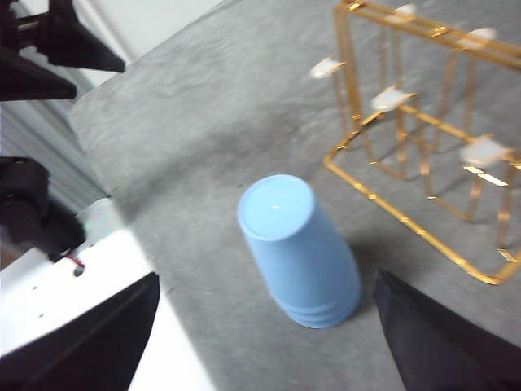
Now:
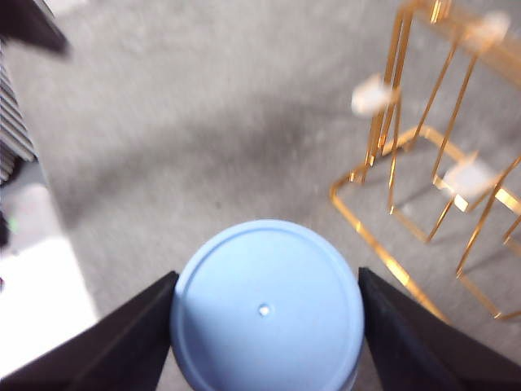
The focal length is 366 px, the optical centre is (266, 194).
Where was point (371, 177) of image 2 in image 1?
[356, 143]
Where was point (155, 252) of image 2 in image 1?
[195, 225]
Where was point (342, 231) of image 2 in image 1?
[336, 185]
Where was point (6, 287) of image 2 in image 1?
[86, 268]
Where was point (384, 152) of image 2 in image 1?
[363, 123]
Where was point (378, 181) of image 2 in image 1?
[362, 145]
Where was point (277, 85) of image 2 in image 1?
[277, 96]
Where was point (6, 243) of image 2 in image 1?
[84, 240]
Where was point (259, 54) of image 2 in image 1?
[261, 78]
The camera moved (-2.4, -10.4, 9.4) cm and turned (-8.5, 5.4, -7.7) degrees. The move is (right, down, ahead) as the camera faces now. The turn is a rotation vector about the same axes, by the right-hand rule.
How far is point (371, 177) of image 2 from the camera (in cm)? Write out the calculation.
In image 1: (356, 143)
Lens distortion: small
With the camera's turn undone = (356, 143) rotated by (8.5, -5.4, 7.7) degrees = (332, 98)
Parallax in y = 98 - 177 = -79 px
Pixels from centre = 98 - 194 = -96 px
Depth = (focal length * move down - pixels from centre * move ahead) / parallax = (366 * (-10.4) - (-96) * 9.4) / (-79) = (-3806.4 - (-902.4)) / (-79) = -2904 / (-79) = 36.8 cm
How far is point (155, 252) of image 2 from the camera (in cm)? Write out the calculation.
In image 1: (195, 225)
Lens distortion: small
With the camera's turn undone = (195, 225) rotated by (8.5, -5.4, 7.7) degrees = (158, 158)
Parallax in y = 158 - 252 = -94 px
Pixels from centre = 158 - 194 = -36 px
Depth = (focal length * move down - pixels from centre * move ahead) / parallax = (366 * (-10.4) - (-36) * 9.4) / (-94) = (-3806.4 - (-338.4)) / (-94) = -3468 / (-94) = 36.9 cm
